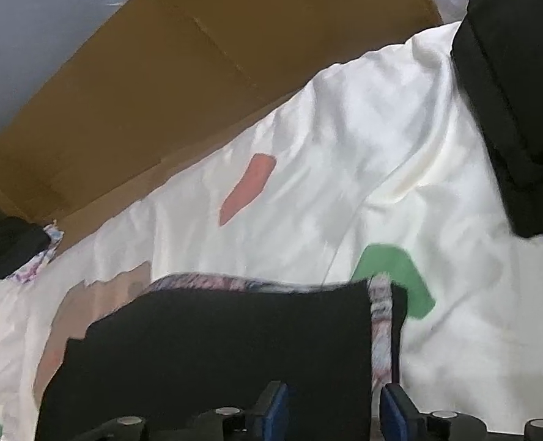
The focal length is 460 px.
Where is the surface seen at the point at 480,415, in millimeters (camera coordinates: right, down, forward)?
(84, 78, 158)

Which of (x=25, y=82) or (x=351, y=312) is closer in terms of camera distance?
(x=351, y=312)

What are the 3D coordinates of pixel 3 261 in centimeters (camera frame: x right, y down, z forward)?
(-50.5, 5.6, 74.4)

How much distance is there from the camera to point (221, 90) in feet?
1.845

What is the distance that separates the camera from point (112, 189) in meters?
0.767

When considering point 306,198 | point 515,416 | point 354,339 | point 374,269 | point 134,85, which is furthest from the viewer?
point 134,85

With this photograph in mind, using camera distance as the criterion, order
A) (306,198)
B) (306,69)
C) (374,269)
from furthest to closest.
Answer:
(306,69) > (306,198) > (374,269)

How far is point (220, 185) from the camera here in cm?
45.3

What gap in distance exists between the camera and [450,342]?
0.645 feet

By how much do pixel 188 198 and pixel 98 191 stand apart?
38.4 cm

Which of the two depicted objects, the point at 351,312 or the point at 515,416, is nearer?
the point at 515,416

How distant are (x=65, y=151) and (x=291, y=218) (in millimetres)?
550

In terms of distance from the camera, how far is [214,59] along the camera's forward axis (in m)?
0.530

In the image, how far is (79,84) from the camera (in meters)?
0.610

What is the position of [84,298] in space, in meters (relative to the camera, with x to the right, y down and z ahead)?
(-0.219, 0.083, 0.492)

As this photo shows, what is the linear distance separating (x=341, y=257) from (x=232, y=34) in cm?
34.2

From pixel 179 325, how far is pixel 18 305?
525 mm

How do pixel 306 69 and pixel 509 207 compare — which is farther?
pixel 306 69

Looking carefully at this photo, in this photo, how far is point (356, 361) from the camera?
8.03 inches

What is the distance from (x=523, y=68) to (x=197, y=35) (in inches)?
15.06

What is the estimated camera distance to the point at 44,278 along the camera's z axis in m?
0.635

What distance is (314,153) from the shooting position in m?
0.376

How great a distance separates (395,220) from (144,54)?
1.421 feet
